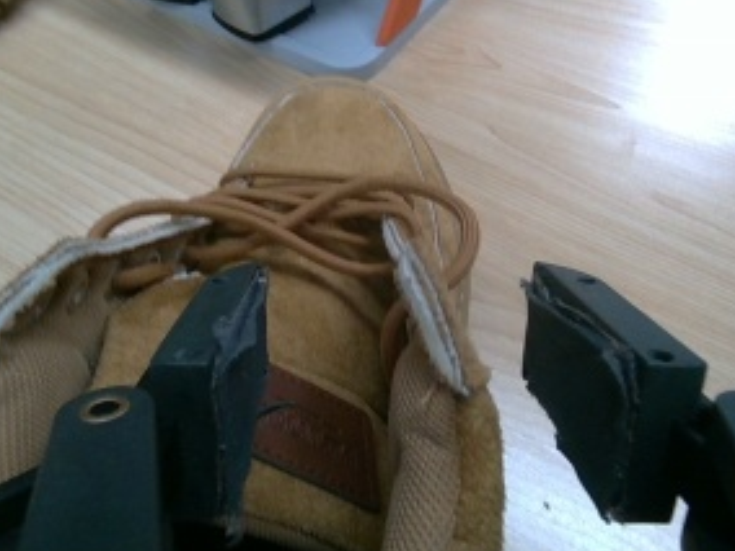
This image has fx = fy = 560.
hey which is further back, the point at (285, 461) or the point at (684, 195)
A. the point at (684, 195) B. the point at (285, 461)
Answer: A
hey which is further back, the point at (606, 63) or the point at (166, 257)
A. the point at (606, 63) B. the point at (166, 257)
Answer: A
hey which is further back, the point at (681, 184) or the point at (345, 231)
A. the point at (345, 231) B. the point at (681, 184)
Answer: B
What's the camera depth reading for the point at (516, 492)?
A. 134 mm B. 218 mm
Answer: B
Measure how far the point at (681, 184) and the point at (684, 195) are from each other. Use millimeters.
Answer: 7 mm
